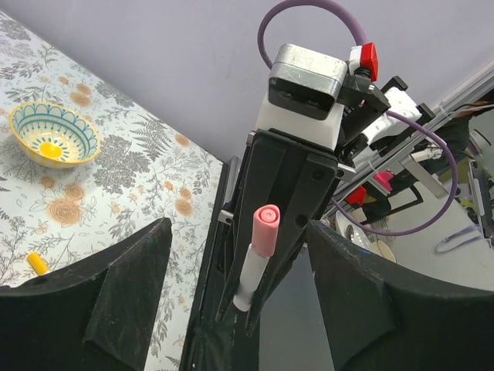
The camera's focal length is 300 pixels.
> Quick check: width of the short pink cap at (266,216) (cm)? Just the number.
1.2
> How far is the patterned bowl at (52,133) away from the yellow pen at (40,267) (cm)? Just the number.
23.4
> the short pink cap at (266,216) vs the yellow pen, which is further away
yellow pen
